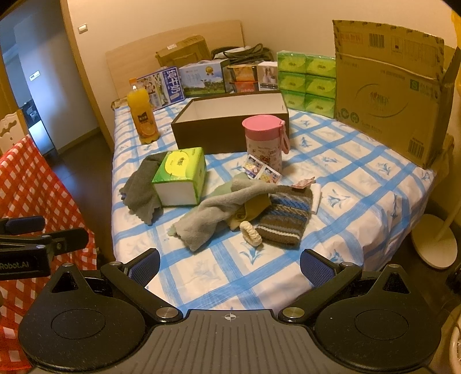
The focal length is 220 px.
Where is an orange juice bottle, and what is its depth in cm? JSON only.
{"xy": [140, 105], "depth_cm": 70.6}
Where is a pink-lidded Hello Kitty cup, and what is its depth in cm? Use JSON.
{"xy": [266, 137], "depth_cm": 45.5}
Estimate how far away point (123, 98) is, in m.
1.526
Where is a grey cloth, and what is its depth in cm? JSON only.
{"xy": [196, 227], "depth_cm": 38.9}
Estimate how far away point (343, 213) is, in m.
0.409
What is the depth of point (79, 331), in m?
0.038
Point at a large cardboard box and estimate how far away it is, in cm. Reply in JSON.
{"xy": [391, 62], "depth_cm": 38.3}
